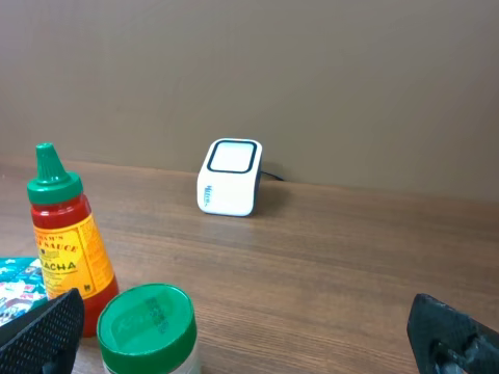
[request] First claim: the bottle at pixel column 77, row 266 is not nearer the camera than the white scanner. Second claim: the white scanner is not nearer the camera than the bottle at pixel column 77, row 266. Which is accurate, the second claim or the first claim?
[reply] the second claim
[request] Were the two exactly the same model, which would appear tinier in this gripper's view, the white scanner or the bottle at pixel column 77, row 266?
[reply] the white scanner
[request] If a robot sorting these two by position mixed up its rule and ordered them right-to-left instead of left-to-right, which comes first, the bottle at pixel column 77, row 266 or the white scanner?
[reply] the white scanner
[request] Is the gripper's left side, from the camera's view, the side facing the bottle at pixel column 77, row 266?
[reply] yes
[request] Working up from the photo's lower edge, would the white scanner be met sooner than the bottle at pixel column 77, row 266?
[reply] no
